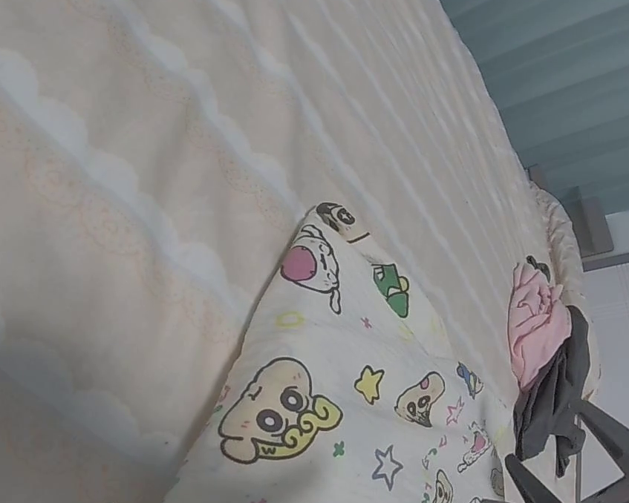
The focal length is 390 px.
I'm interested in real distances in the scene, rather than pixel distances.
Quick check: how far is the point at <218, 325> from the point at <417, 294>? 15.1 cm
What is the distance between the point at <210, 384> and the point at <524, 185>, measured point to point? 120.0 cm
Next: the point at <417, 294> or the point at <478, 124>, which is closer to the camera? the point at <417, 294>
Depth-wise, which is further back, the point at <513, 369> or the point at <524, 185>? the point at <524, 185>
